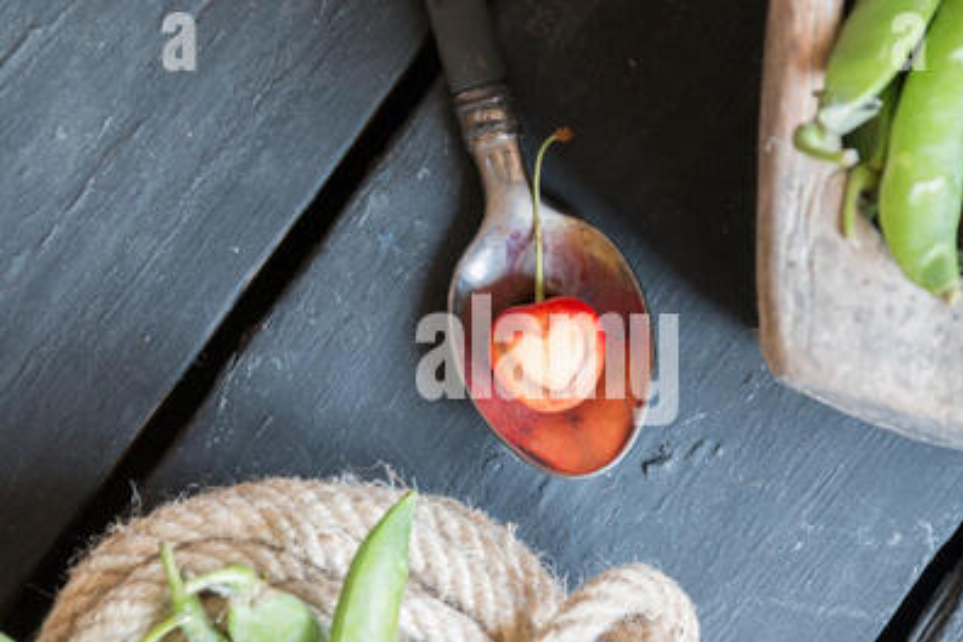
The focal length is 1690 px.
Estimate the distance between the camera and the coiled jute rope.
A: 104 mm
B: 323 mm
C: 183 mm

B

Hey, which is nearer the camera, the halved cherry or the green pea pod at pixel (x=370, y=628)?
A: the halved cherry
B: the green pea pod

B

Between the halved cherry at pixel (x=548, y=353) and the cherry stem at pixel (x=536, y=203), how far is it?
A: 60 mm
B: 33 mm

B

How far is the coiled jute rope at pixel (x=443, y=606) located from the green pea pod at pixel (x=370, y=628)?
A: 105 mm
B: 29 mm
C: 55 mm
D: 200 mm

B

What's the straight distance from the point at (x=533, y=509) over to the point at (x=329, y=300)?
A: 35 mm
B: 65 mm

B

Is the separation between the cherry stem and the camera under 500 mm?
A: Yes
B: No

A

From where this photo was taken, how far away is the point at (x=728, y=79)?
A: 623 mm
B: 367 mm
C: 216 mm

B

